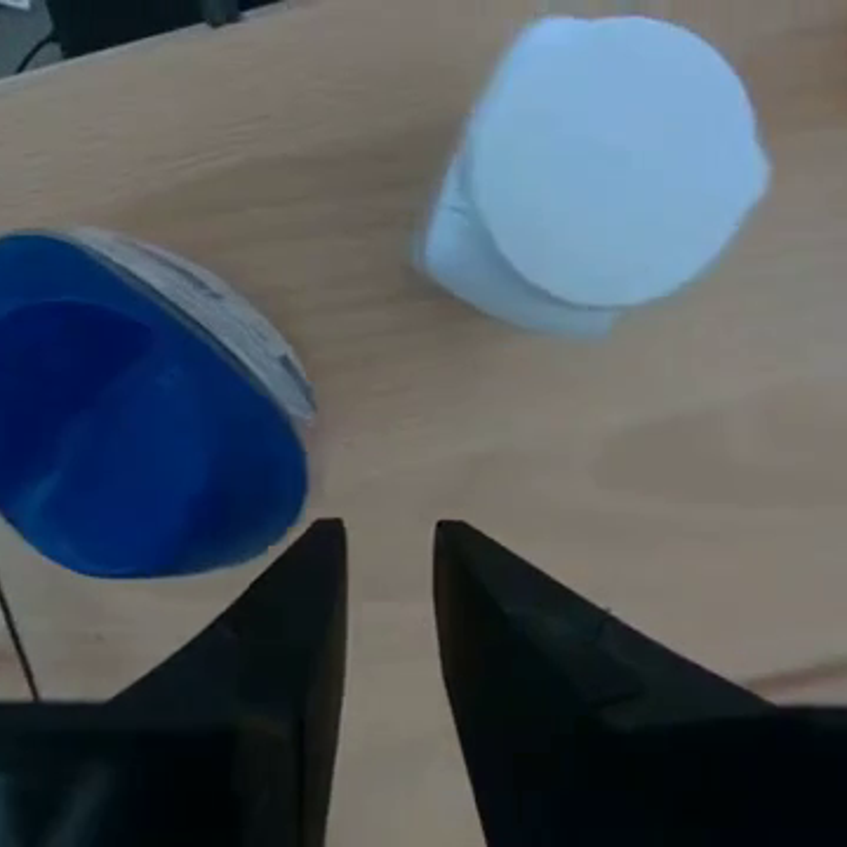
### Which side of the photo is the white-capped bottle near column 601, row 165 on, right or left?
right

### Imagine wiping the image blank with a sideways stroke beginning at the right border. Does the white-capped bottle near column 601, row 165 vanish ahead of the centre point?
yes

